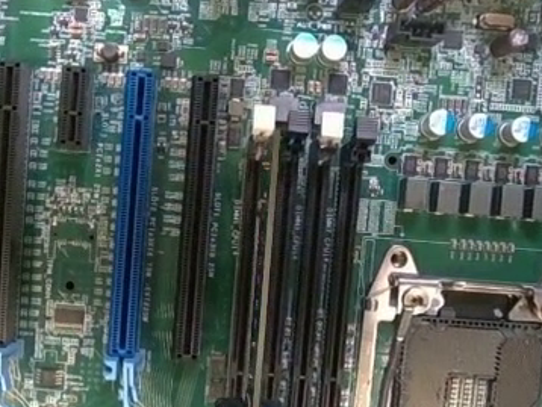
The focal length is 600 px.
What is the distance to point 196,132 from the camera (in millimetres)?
190

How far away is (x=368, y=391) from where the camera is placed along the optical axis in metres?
0.199

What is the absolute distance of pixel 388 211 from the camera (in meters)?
0.202

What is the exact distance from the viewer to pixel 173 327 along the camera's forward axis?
0.192 m

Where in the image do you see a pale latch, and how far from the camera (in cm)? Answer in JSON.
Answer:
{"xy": [264, 118], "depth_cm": 17.8}

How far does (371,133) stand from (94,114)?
8.7 centimetres

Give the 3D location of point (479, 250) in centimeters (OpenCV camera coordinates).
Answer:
(6.8, 1.6, 20.6)

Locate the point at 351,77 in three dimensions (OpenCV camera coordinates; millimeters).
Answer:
(26, -40, 202)

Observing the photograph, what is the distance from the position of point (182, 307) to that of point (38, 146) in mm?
70

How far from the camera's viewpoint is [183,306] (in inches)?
7.43

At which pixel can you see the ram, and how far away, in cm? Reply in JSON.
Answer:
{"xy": [264, 262], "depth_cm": 18.7}

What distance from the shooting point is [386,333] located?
7.89 inches

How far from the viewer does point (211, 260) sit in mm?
194

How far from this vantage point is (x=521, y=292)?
0.669 feet

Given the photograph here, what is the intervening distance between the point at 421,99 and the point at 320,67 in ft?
0.114

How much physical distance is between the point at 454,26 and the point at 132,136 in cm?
11.1
